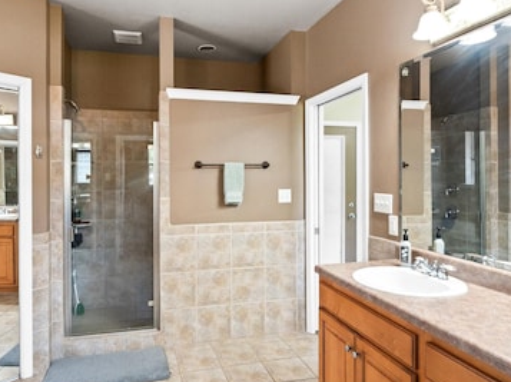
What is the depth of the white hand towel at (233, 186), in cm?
318.9
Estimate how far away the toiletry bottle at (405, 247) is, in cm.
201.8
